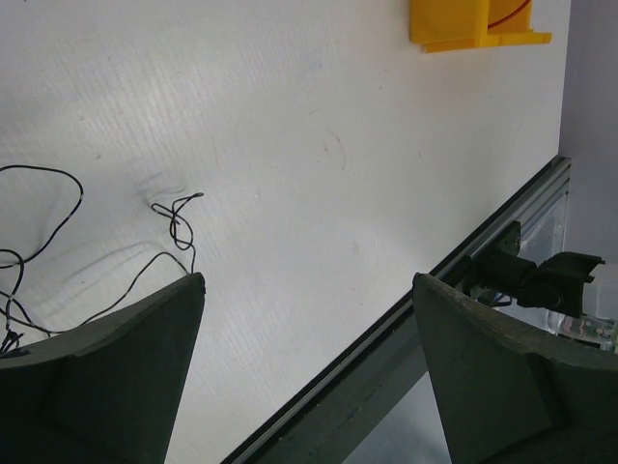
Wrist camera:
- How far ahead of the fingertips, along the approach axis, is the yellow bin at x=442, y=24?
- ~279 millimetres.
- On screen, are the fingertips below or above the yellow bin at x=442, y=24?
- Below.
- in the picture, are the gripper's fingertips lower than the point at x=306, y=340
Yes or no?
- No.
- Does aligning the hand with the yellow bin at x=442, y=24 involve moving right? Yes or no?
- Yes.
